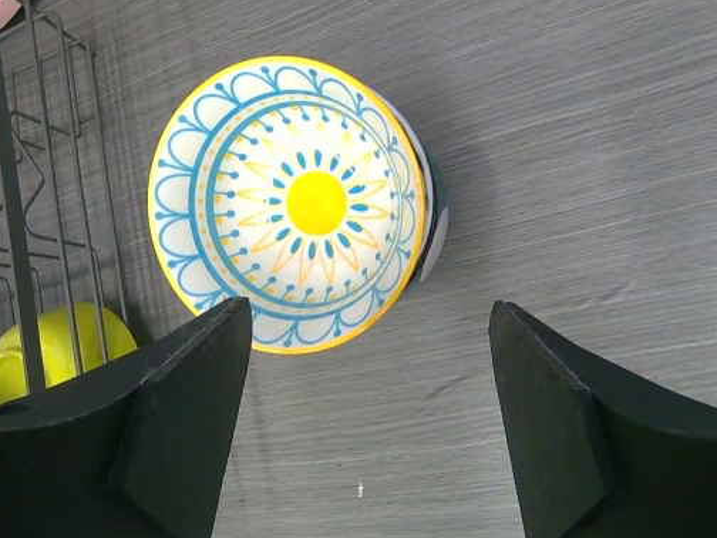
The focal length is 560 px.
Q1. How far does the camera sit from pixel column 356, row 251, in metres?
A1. 0.264m

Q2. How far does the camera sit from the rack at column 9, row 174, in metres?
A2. 0.300m

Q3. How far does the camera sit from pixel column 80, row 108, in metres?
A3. 0.432m

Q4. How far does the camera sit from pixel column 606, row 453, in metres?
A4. 0.075m

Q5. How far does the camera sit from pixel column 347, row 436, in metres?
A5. 0.343m

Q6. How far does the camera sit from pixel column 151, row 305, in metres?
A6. 0.401m

